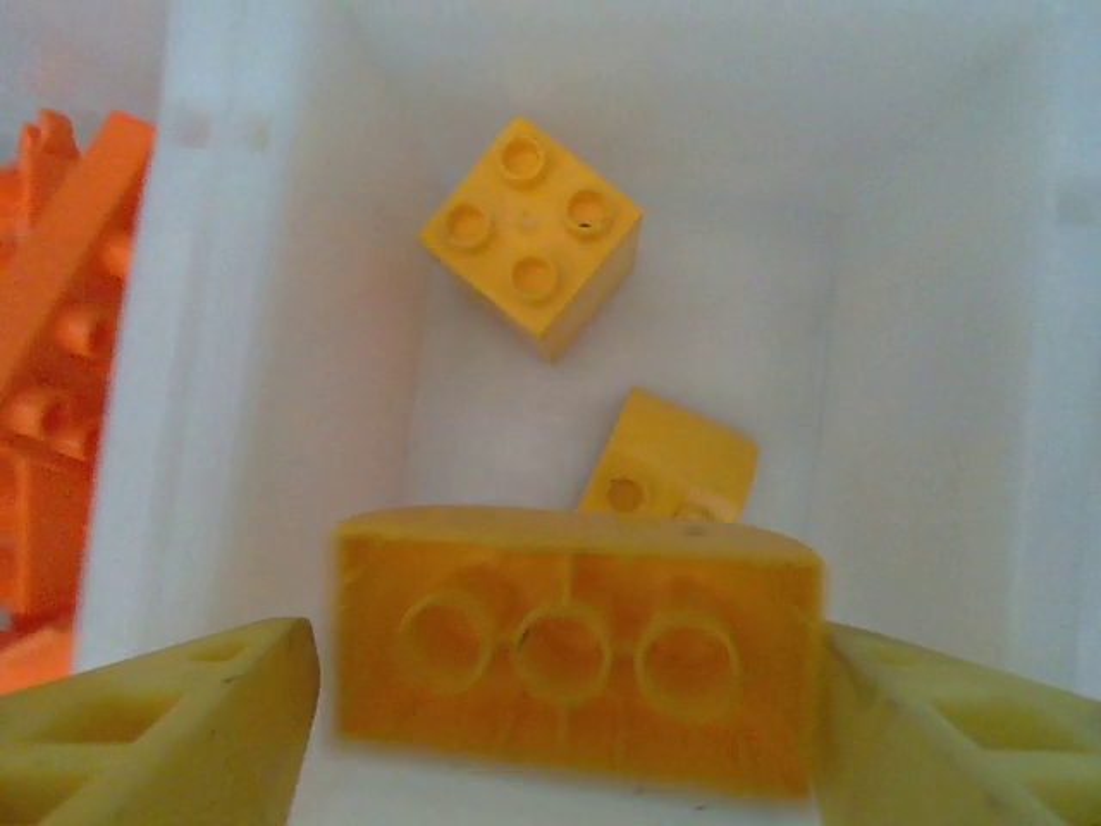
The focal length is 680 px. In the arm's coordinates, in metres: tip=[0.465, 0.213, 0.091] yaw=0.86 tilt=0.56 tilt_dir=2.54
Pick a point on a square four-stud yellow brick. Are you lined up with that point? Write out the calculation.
Square four-stud yellow brick: at (530, 233)
Where the gripper would land: (556, 654)
Error right in the image ≈ -0.007 m
Error up in the image ≈ 0.071 m
Image right, in the arm's axes = (cos(yaw), sin(yaw)) = (cos(0.86), sin(0.86)) = (0.652, 0.758)
Image up, in the arm's axes = (-sin(yaw), cos(yaw)) = (-0.758, 0.652)
Move = error right × image right + error up × image up = -0.007 × (0.652, 0.758) + 0.071 × (-0.758, 0.652) = (-0.058, 0.041) m
Goal = tip + move = (0.465, 0.213) + (-0.058, 0.041) = (0.407, 0.254) m
Distance to move = √((-0.058)² + 0.041²) = 0.071 m
Lined up (within 0.02 m)? 0.071 ≥ 0.02, so no
